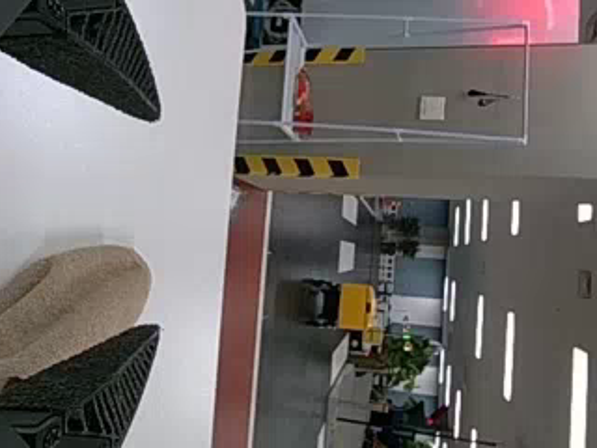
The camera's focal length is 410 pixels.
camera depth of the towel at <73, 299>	1.1 feet
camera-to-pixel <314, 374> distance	17.2 feet
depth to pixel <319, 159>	7.2 feet
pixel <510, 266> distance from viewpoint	20.3 feet
